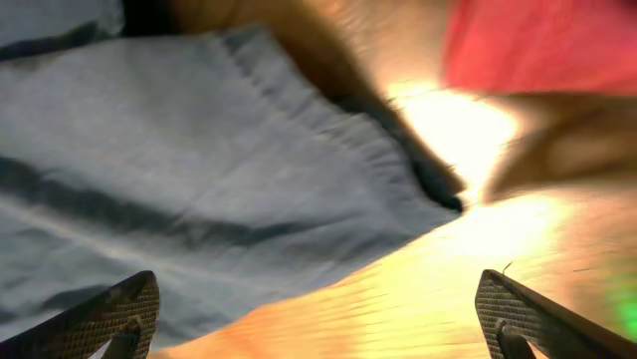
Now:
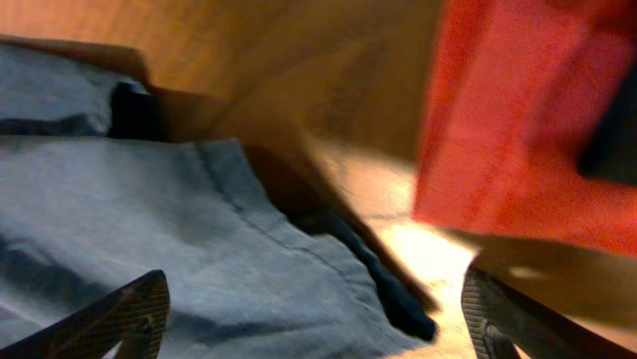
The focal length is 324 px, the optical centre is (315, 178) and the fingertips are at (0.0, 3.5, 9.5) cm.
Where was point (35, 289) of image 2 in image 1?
[77, 212]
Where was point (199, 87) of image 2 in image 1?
out of view
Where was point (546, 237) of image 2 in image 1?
[589, 88]
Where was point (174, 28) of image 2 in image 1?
out of view
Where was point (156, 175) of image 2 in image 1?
[180, 69]
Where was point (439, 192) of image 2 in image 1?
[477, 46]
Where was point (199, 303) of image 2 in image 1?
[232, 211]
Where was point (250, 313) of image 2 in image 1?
[282, 214]
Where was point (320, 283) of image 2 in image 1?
[348, 173]
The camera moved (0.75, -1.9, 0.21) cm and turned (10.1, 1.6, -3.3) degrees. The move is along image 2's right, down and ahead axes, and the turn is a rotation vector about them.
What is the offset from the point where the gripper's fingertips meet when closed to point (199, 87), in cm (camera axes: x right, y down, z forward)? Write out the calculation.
Match in image 1: out of view, so can't triangulate
Depth ≈ 10.2 cm
Right of the camera = (x - centre x) * depth / focal length = (199 - 315) * 10.2 / 324 = -3.7 cm
Down from the camera = (y - centre y) * depth / focal length = (87 - 178) * 10.2 / 324 = -2.9 cm
From the fingertips = (right, down, depth) - fingertips = (-3.7, -2.9, 10.2) - (0.0, 3.5, 9.5) = (-3.7, -6.4, 0.7) cm
Would closing now pinch that exact spot? no
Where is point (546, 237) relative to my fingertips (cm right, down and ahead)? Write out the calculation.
Match in image 1: (589, 88)
Lens distortion: small
Corrected for the turn = (589, 88) rotated by (-10.1, -1.6, 3.3) degrees = (569, 163)
Shift in y = 163 - 237 = -74 px
Pixels from centre = 163 - 178 = -15 px
Depth = (focal length * move down - pixels from centre * move ahead) / shift = (324 * (-1.9) - (-15) * 0.21) / (-74) = (-615.6 - (-3.15)) / (-74) = -612.45 / (-74) = 8.3 cm
Right of the camera = (x - centre x) * depth / focal length = (546 - 315) * 8.3 / 324 = 5.9 cm
Down from the camera = (y - centre y) * depth / focal length = (237 - 178) * 8.3 / 324 = 1.5 cm
From the fingertips = (right, down, depth) - fingertips = (5.9, 1.5, 8.3) - (0.0, 3.5, 9.5) = (5.9, -2.0, -1.2) cm
Would closing now pinch that exact spot? no
